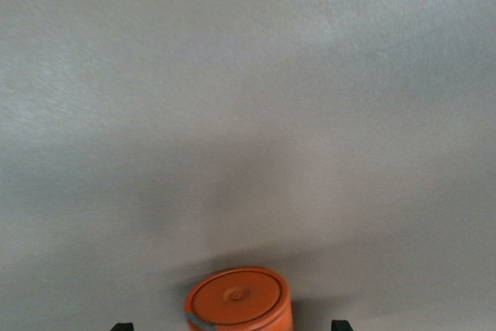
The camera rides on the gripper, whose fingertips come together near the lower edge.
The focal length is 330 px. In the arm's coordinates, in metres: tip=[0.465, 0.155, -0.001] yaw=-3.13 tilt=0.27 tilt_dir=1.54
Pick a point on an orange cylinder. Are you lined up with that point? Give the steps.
Orange cylinder: pixel (238, 309)
Spot straight below the gripper: (234, 329)
Error right in the image ≈ 0.003 m
Error up in the image ≈ 0.027 m
Image right, in the arm's axes = (cos(yaw), sin(yaw)) = (cos(-3.13), sin(-3.13)) = (-1.000, -0.012)
Image up, in the arm's axes = (-sin(yaw), cos(yaw)) = (0.012, -1.000)
Move = error right × image right + error up × image up = 0.003 × (-1.000, -0.012) + 0.027 × (0.012, -1.000) = (-0.003, -0.027) m
Goal = tip + move = (0.465, 0.155) + (-0.003, -0.027) = (0.462, 0.128) m
Distance to move = √((-0.003)² + (-0.027)²) = 0.027 m
Lined up (within 0.02 m)? 0.027 ≥ 0.02, so no
